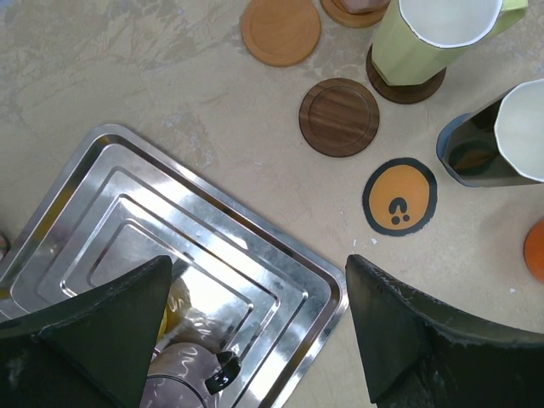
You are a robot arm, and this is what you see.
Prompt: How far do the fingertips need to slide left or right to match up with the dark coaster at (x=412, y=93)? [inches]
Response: Right: 6in

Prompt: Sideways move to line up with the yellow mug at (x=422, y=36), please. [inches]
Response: Right: 5in

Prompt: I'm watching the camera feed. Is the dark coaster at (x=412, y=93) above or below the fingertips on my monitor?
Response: Above

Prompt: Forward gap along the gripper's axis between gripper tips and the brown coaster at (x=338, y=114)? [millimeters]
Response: 244mm

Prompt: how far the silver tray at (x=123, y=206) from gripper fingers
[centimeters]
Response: 28cm

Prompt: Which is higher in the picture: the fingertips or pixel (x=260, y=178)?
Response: Pixel (x=260, y=178)

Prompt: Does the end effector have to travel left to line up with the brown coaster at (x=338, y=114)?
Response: No

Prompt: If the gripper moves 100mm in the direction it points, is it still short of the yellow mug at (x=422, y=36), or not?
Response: Yes

